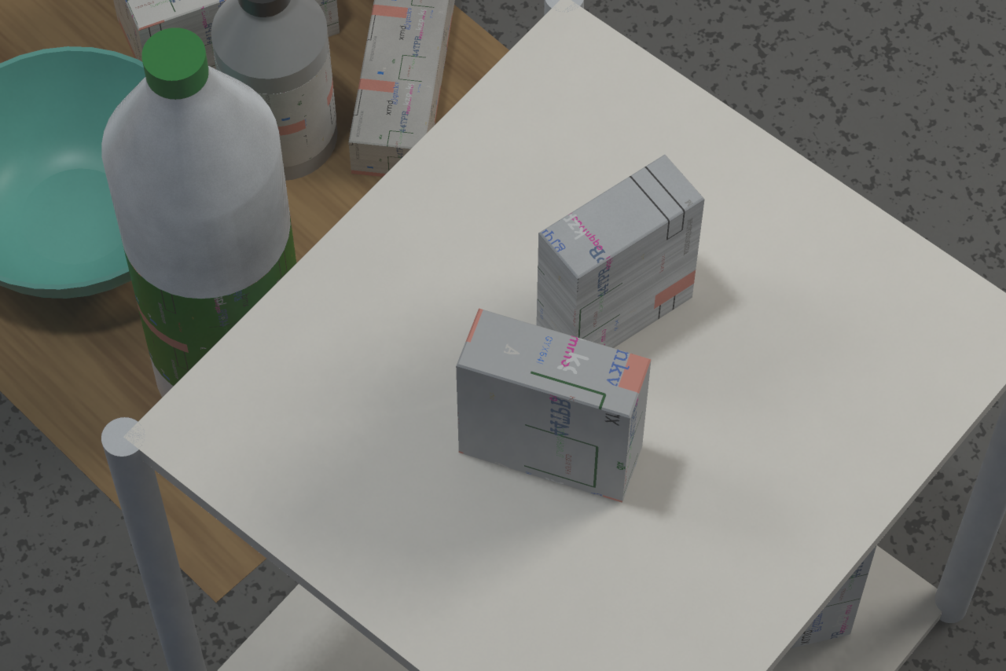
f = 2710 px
the bowl located at (60, 171) camera distance (meters):
1.60
the spot at (739, 565) observed depth (meters):
1.14
nearest to cam (the box located at (621, 257)|the bottle located at (196, 200)):
box
